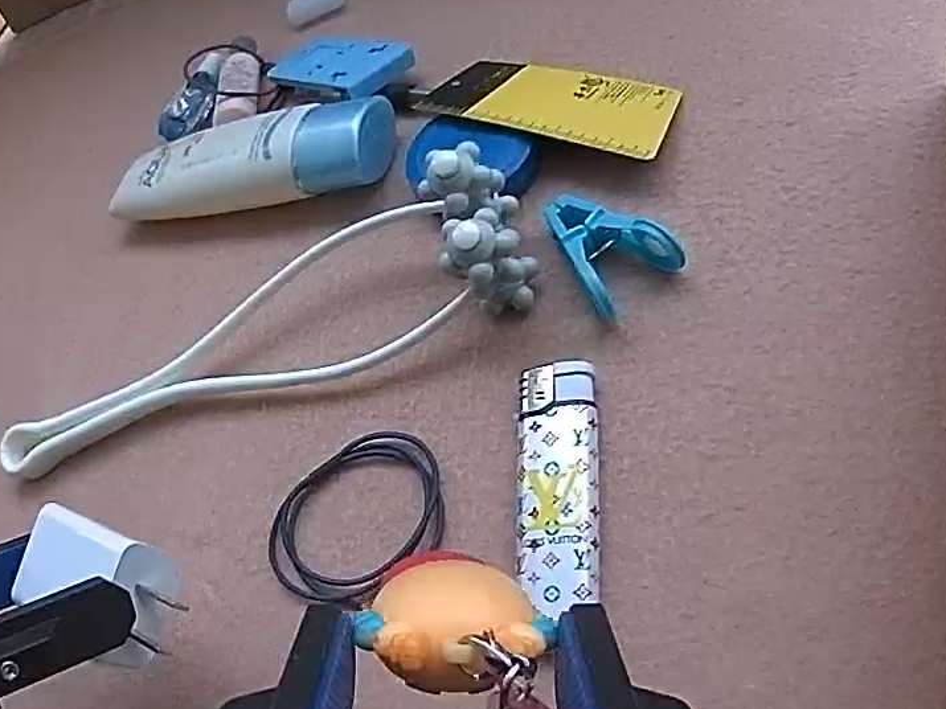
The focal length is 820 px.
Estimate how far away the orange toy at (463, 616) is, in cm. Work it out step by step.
Real size ≈ 2.2 cm
Edges: (410, 684), (500, 571)
Size in the image = √((500 − 410)² + (684 − 571)²) = 144 px
Distance = focal length × real size / size in the image = 820 × 2.2 / 144 = 12.5 cm
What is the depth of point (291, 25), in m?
0.39
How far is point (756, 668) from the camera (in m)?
0.19
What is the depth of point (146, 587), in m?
0.20
